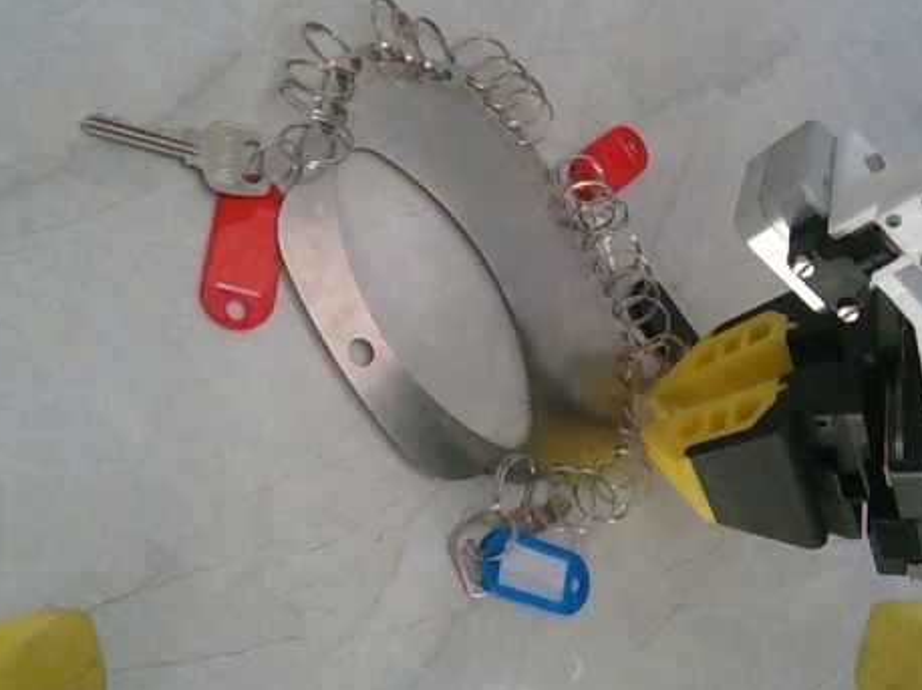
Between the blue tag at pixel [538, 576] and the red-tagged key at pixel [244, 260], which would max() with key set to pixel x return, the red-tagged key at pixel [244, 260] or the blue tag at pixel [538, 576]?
the blue tag

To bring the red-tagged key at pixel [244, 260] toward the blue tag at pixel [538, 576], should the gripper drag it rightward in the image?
yes

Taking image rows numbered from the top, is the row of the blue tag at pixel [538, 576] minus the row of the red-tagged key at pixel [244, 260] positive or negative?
positive

